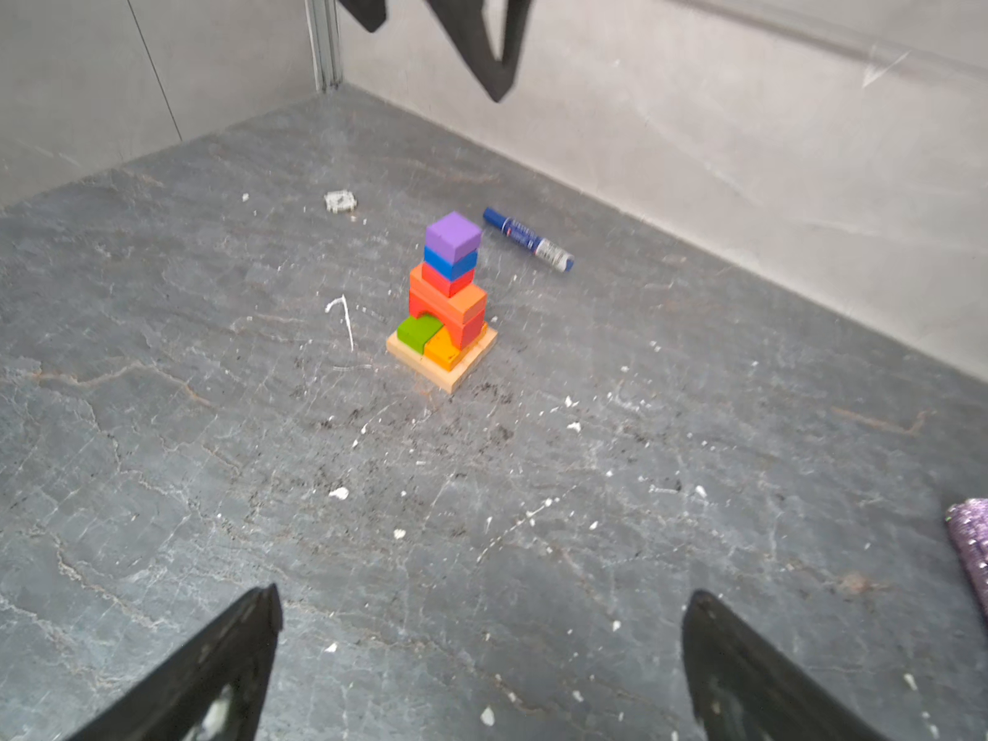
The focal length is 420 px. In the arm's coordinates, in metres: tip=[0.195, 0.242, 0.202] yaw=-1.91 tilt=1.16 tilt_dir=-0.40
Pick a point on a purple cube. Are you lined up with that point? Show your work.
Purple cube: pixel (454, 235)
Spot straight below the gripper: (431, 688)
Offset right in the picture: about -0.004 m
Offset up in the picture: about 0.243 m
Picture right, in the arm's axes = (cos(yaw), sin(yaw)) = (cos(-1.91), sin(-1.91)) = (-0.333, -0.943)
Picture up, in the arm's axes = (-sin(yaw), cos(yaw)) = (0.943, -0.333)
Move = offset right * picture right + offset up * picture up = -0.004 * (-0.333, -0.943) + 0.243 * (0.943, -0.333) = (0.230, -0.077) m
New position = tip + move = (0.195, 0.242) + (0.230, -0.077) = (0.425, 0.165) m
Distance to move = sqrt(0.230^2 + (-0.077)^2) = 0.243 m
Lined up (within 0.02 m)? 0.243 >= 0.02, so no
